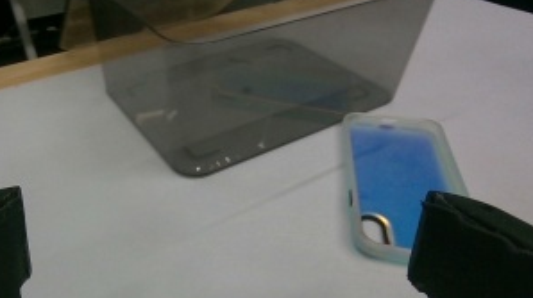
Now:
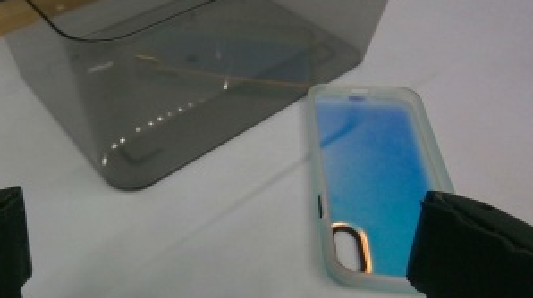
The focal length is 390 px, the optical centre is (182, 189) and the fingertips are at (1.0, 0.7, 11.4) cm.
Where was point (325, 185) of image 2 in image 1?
[356, 186]
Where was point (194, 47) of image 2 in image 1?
[249, 81]
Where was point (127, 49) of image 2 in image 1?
[200, 75]
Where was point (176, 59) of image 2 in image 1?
[234, 89]
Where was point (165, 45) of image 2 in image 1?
[226, 78]
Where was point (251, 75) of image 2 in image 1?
[297, 102]
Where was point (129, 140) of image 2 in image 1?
[194, 141]
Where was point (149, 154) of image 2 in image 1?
[209, 152]
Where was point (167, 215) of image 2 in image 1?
[220, 198]
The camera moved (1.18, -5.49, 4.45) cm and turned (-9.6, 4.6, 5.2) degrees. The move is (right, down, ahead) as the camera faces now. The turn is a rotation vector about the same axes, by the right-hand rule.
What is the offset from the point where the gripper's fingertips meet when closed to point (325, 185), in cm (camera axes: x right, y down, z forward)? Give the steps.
Match in image 1: (356, 186)
Lens distortion: small
With the camera's turn undone = (356, 186) rotated by (9.6, -4.6, -5.2) degrees = (319, 107)
Shift in y = 107 - 185 = -78 px
Pixels from centre = 107 - 189 = -82 px
Depth = (focal length × move down - pixels from centre × move ahead) / shift = (390 × (-5.49) - (-82) × 4.45) / (-78) = (-2141.1 - (-364.9)) / (-78) = -1776.2 / (-78) = 22.8 cm
Right of the camera = (x - centre x) × depth / focal length = (325 - 182) × 22.8 / 390 = 8.4 cm
Down from the camera = (y - centre y) × depth / focal length = (185 - 189) × 22.8 / 390 = -0.2 cm
Offset = (right, down, depth) - fingertips = (8.4, -0.2, 22.8) - (1.0, 0.7, 11.4) = (7.4, -0.9, 11.4) cm
Would the fingertips close on that exact spot? no
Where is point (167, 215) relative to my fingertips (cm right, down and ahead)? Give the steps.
Match in image 1: (220, 198)
Lens distortion: small
With the camera's turn undone = (220, 198) rotated by (9.6, -4.6, -5.2) degrees = (186, 130)
Shift in y = 130 - 215 = -85 px
Pixels from centre = 130 - 189 = -59 px
Depth = (focal length × move down - pixels from centre × move ahead) / shift = (390 × (-5.49) - (-59) × 4.45) / (-85) = (-2141.1 - (-262.55)) / (-85) = -1878.55 / (-85) = 22.1 cm
Right of the camera = (x - centre x) × depth / focal length = (167 - 182) × 22.1 / 390 = -0.8 cm
Down from the camera = (y - centre y) × depth / focal length = (215 - 189) × 22.1 / 390 = 1.5 cm
Offset = (right, down, depth) - fingertips = (-0.8, 1.5, 22.1) - (1.0, 0.7, 11.4) = (-1.8, 0.8, 10.7) cm
Would the fingertips close on that exact spot? no
